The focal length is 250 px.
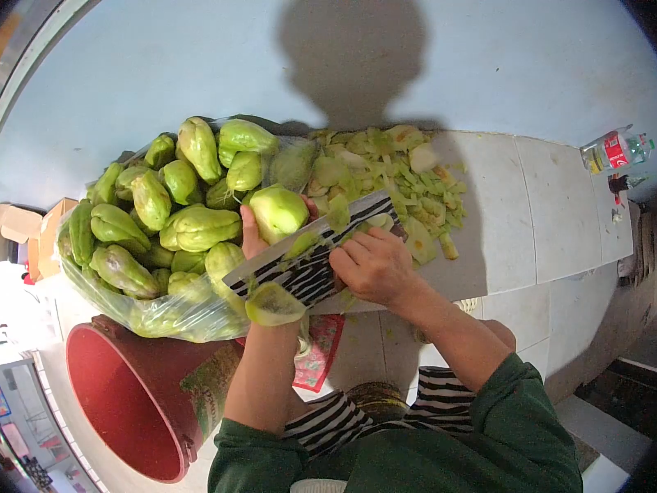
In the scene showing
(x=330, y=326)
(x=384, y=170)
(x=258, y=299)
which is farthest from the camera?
(x=330, y=326)

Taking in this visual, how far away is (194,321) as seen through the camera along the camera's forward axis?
1.172ft

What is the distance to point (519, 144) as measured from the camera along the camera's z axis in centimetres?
49.4

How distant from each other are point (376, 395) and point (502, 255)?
1.852 feet

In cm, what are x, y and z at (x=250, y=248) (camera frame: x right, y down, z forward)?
(-8.8, 0.2, 27.6)

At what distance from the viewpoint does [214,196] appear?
43.7cm

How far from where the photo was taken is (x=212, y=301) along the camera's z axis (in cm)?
36.5

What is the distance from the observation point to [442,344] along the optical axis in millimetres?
285

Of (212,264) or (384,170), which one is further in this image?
(384,170)

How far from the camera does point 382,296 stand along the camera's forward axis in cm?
28.1

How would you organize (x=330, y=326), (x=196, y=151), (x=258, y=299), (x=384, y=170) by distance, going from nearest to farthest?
(x=258, y=299) → (x=196, y=151) → (x=384, y=170) → (x=330, y=326)

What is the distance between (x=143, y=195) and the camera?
0.325m

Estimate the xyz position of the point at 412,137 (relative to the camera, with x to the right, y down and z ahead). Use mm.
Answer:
(185, -237, 493)

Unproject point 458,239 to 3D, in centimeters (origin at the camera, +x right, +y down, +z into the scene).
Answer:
(28.6, -1.6, 50.1)

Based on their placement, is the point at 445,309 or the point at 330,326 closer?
the point at 445,309

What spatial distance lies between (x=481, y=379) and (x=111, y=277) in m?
0.570

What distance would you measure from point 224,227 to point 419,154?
418 millimetres

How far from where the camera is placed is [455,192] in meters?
0.495

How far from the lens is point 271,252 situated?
10.28 inches

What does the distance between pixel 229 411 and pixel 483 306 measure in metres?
0.864

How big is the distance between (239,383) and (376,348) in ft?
2.081

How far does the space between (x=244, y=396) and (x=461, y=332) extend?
0.280 metres

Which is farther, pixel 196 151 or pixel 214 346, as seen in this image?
pixel 214 346
